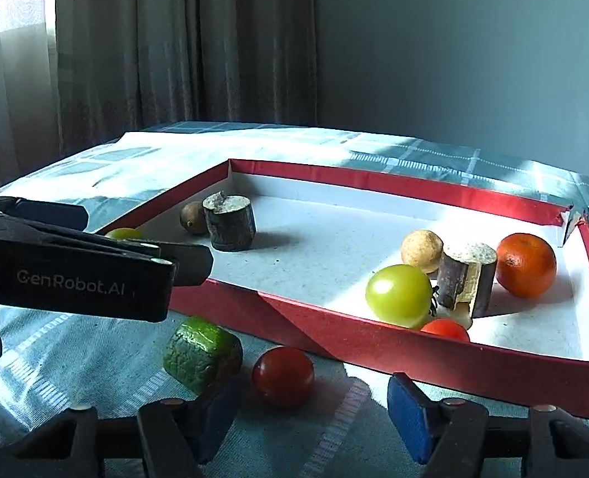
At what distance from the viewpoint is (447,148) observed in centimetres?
56.1

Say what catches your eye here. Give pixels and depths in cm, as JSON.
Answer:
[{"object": "green bumpy chunk", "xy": [202, 354], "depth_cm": 17.0}, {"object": "green fruit", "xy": [399, 296], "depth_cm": 19.5}, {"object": "red tray", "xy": [428, 351], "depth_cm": 16.5}, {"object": "red tomato", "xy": [284, 376], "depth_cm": 16.5}]

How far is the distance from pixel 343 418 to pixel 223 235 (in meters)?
0.165

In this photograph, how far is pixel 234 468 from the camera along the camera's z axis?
0.143 m

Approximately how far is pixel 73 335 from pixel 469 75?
1.106m

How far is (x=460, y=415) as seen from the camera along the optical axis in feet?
0.270

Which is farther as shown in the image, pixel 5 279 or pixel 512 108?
pixel 512 108

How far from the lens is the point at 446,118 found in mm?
1090

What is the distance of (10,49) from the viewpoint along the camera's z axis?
72.3 cm

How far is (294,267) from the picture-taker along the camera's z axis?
27.2 centimetres

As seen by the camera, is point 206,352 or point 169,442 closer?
point 169,442

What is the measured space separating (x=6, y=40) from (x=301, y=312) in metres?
0.992

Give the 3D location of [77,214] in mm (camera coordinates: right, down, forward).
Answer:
(-128, -17, 222)

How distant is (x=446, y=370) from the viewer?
0.546 ft

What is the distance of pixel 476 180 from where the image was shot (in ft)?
1.405

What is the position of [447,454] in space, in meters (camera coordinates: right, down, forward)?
(0.028, 0.040, 0.065)

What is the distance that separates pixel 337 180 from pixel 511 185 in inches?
8.25

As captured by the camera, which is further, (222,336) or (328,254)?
(328,254)
